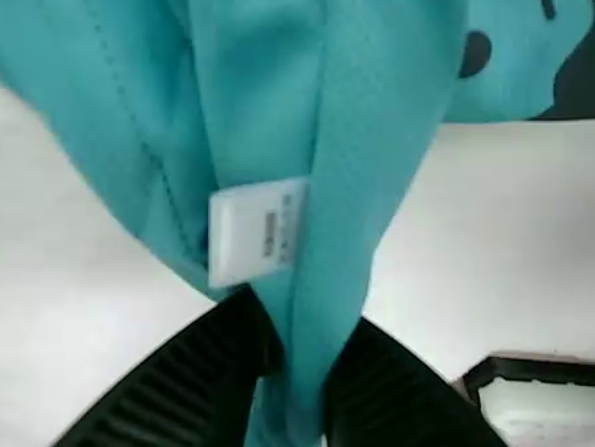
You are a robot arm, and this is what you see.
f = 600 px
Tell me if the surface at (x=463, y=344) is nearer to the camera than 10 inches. Yes.
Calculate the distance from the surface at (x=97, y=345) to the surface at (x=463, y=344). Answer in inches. About 5.0 inches apart.
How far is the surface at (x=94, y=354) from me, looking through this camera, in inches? Looks like 8.0 inches.
